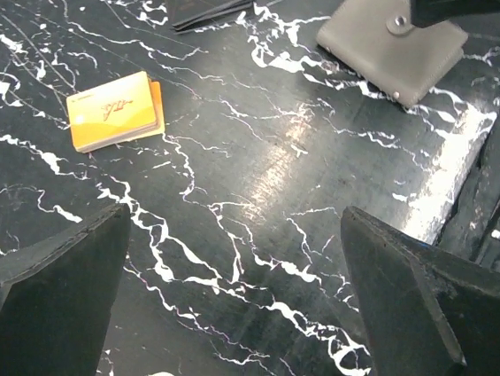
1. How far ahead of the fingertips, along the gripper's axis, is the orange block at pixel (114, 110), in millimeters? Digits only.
193
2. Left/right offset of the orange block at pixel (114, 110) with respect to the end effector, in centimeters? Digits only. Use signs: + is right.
-11.7
